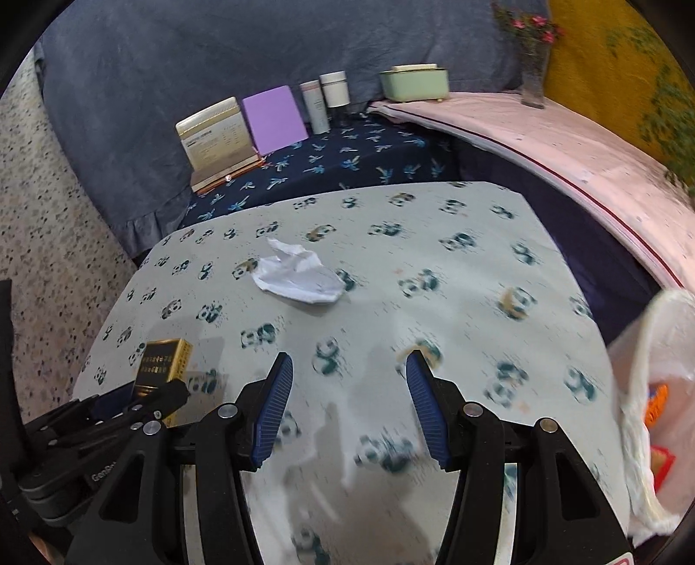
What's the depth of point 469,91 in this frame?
75.5 centimeters.
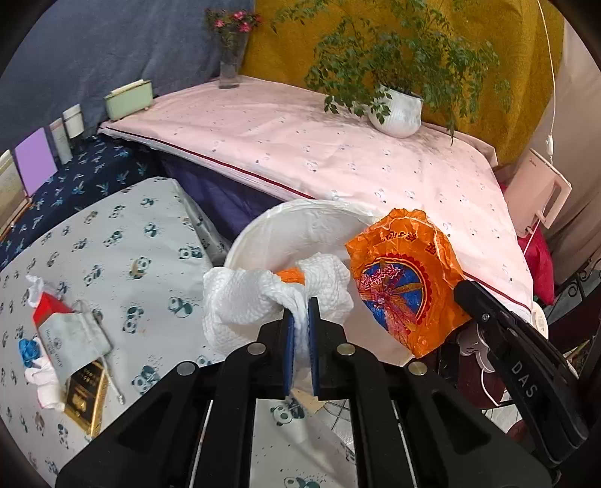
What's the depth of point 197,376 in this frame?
6.1 centimeters.
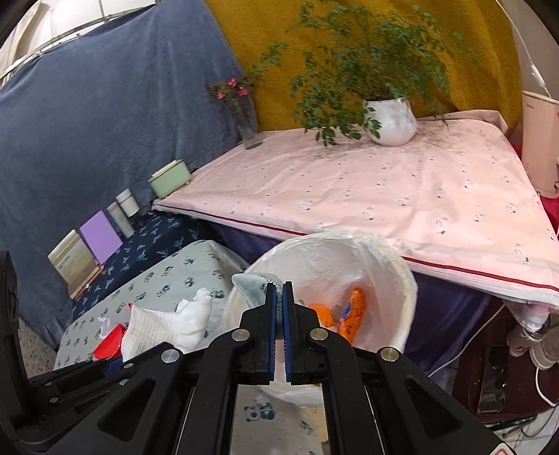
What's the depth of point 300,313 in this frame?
9.4 centimeters.
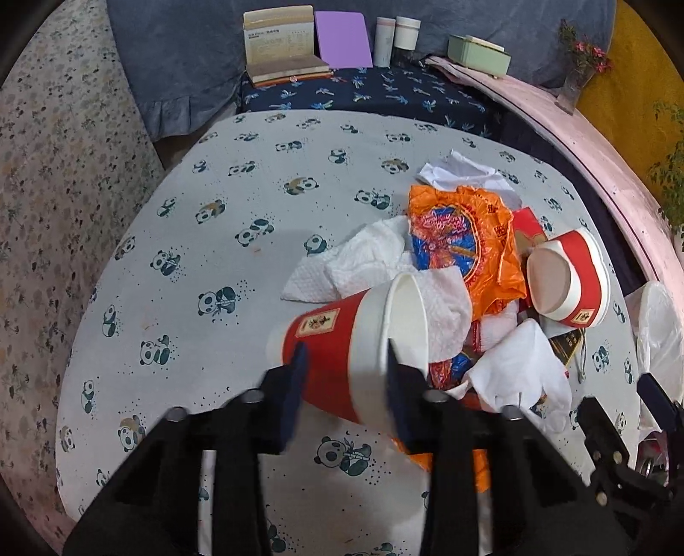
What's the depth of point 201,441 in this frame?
6.1 centimeters.
